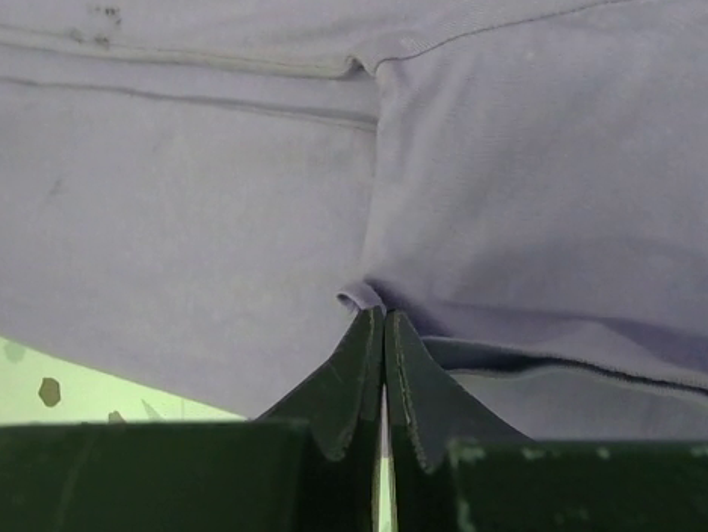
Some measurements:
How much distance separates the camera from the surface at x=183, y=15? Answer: 19.2 cm
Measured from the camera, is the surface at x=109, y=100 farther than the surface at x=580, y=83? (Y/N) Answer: Y
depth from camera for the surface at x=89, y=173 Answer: 22.4 cm
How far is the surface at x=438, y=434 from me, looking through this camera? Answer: 7.4 cm
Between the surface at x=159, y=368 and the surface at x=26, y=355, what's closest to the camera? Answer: the surface at x=159, y=368
